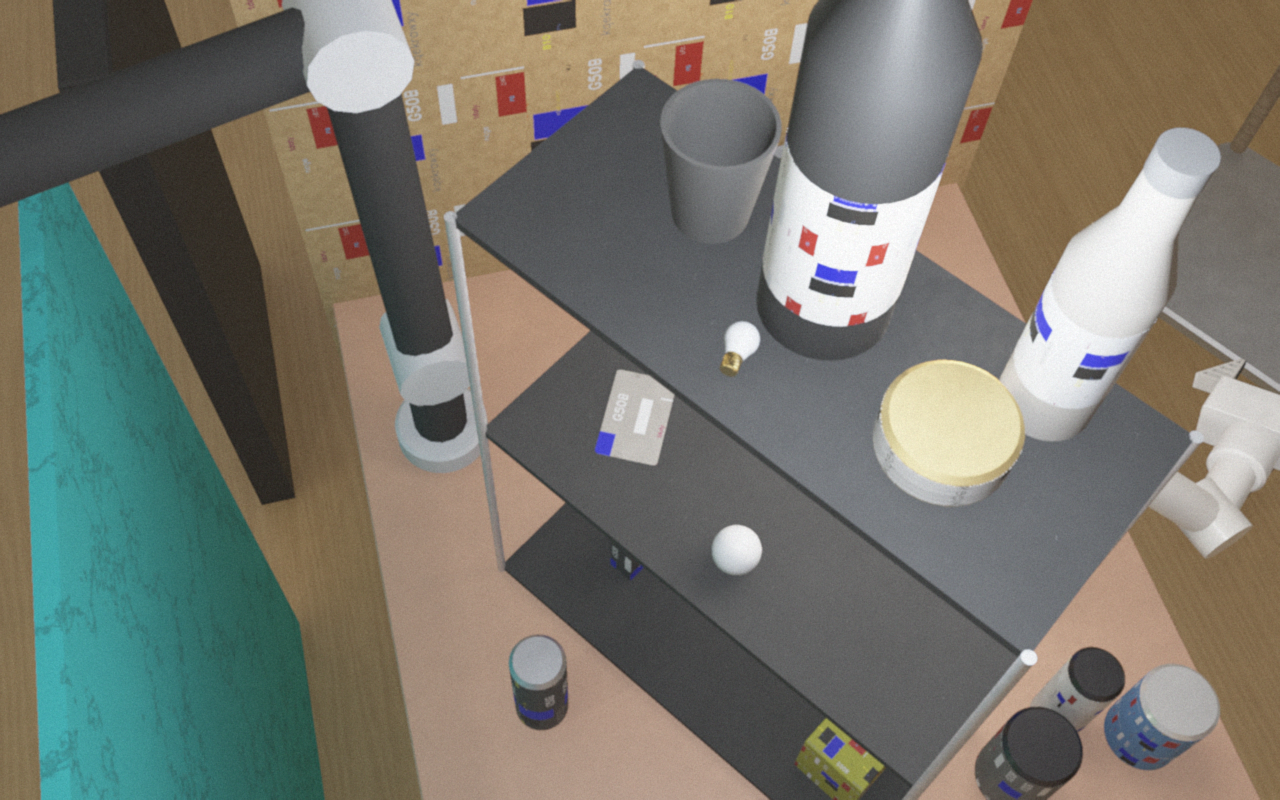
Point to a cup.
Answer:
(717, 139)

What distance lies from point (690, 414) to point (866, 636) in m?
0.24

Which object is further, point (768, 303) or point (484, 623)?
point (484, 623)

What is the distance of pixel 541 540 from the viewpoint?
1402 mm

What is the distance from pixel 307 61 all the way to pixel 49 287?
400 millimetres

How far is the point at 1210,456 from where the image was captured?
1.34 m

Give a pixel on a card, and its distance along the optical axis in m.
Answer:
(635,419), 1.144 m

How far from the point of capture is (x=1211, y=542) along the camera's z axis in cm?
126.5

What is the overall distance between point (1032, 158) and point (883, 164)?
2.44 meters

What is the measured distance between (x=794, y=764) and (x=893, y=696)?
295mm

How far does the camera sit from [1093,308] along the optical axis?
698mm

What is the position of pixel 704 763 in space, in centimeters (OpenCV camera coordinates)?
(6.3, 35.6, 129.6)

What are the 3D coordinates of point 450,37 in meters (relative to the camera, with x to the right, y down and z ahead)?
(-0.180, -0.344, 1.254)

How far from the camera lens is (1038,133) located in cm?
299.3

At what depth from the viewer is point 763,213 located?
894mm

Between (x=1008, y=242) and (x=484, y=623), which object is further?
(x=1008, y=242)

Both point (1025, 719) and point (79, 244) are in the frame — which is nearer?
point (1025, 719)

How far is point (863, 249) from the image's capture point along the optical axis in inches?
28.96

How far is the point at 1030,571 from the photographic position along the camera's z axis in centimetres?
76.7
